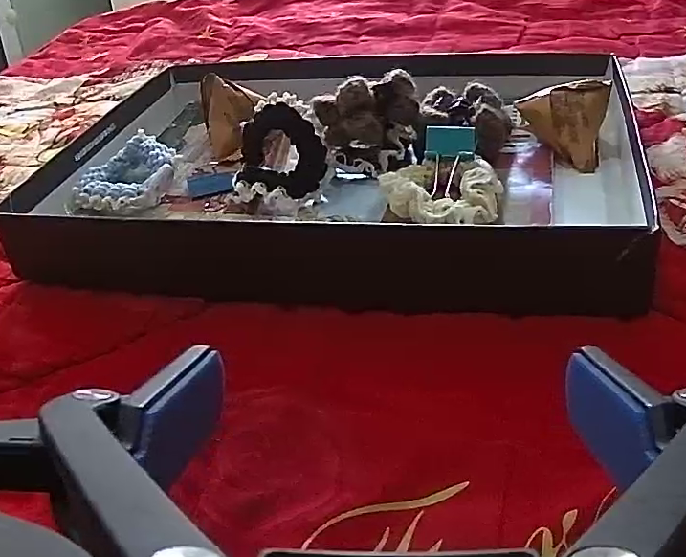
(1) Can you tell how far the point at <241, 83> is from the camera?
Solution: 0.494m
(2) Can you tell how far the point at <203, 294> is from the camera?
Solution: 0.325m
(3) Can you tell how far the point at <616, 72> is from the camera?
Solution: 0.399m
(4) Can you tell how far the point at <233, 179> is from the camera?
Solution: 0.396m
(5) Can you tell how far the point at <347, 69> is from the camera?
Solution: 0.469m
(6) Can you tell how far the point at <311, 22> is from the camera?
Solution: 0.662m
